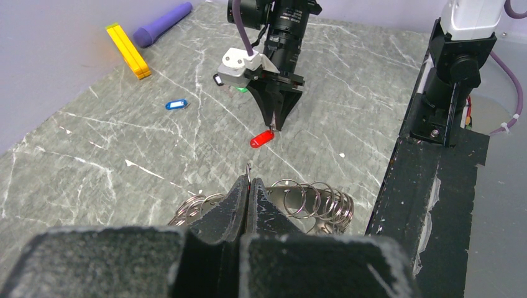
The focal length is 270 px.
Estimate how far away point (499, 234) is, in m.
0.345
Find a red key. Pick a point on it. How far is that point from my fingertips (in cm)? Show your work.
Where the fingertips would meet: at (251, 182), depth ~ 14.9 cm
Red key: at (260, 139), depth ~ 49.4 cm
Ahead = object depth - fingertip depth = 49.4 - 14.9 = 34.5 cm
Right of the fingertips ~ 0.2 cm
Down from the fingertips ~ -3.7 cm
Distance = sqrt(ahead**2 + right**2 + down**2) = sqrt(34.5**2 + 0.2**2 + (-3.7)**2) = 34.7 cm
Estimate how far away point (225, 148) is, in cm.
49.4
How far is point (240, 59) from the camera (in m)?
0.349
